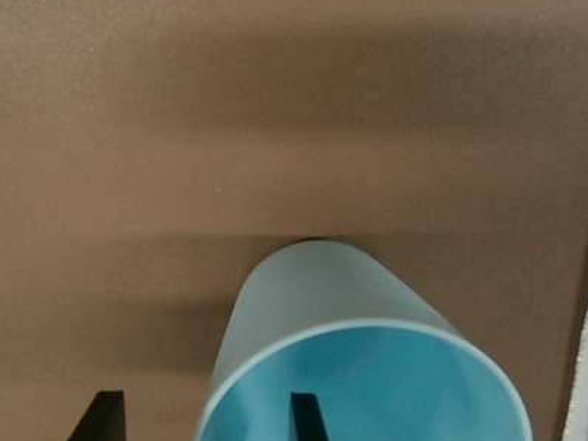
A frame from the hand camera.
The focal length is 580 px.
Input: Can the camera see the cup right now?
Output: Yes
